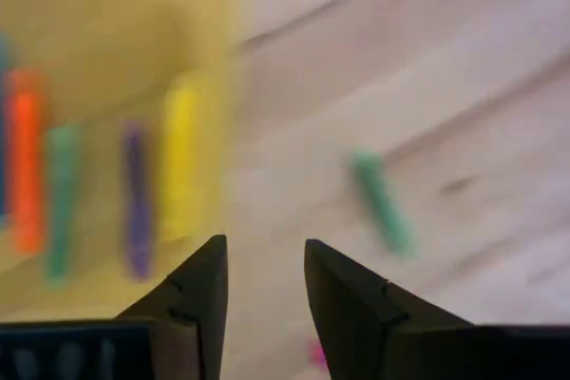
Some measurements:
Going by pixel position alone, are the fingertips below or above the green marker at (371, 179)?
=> below
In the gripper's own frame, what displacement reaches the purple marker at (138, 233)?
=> left 66 millimeters, down 30 millimeters, forward 73 millimeters
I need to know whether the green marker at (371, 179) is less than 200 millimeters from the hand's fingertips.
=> yes
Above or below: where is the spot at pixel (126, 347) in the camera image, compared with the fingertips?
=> below
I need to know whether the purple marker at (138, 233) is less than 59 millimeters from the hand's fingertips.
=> no
